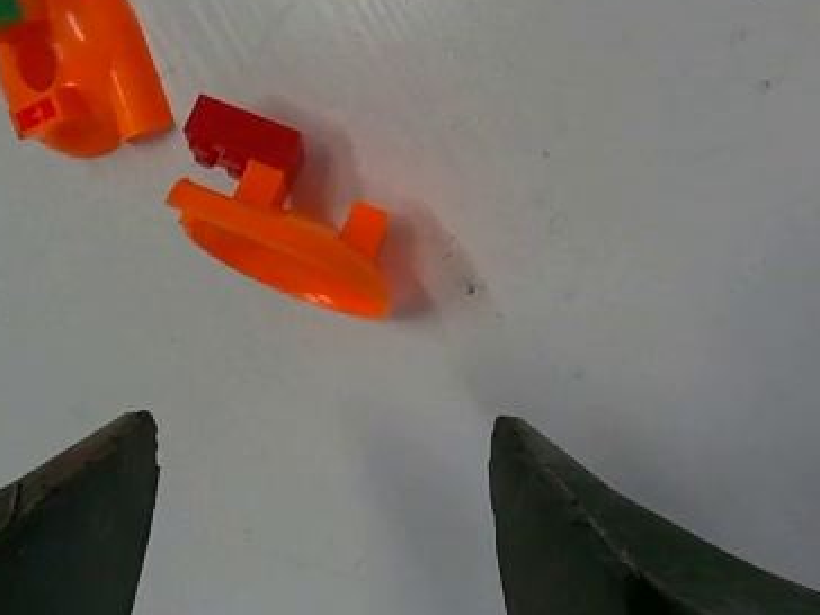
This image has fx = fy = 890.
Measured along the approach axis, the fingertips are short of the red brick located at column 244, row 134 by 7.1 cm.
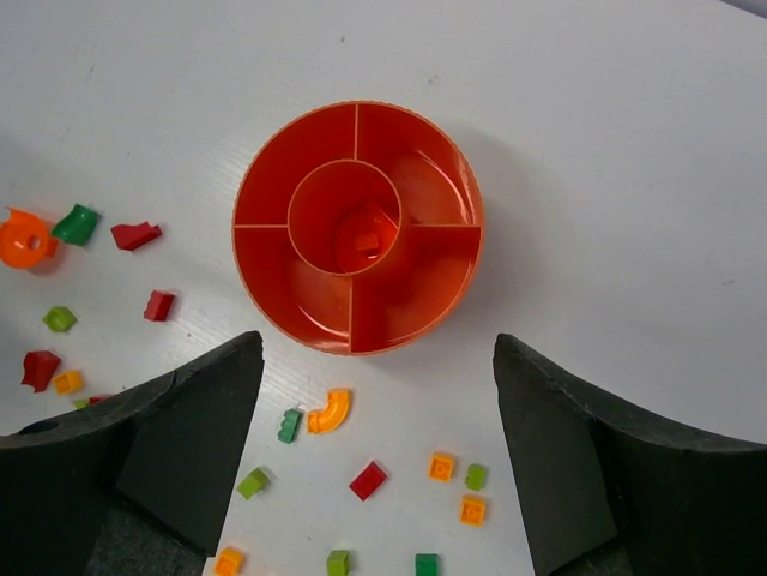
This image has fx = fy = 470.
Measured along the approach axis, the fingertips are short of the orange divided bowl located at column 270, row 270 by 12.1 cm.
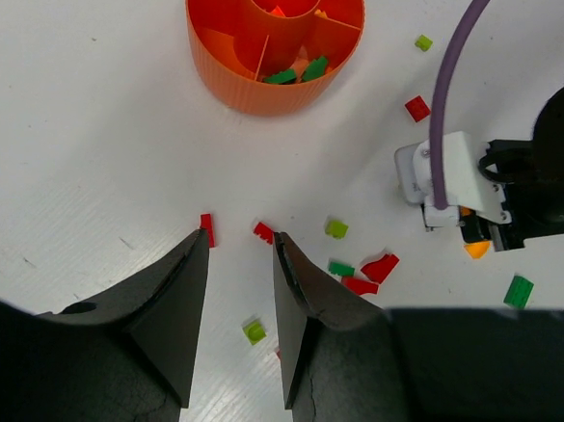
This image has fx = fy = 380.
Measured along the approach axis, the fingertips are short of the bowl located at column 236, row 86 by 18.3 cm.
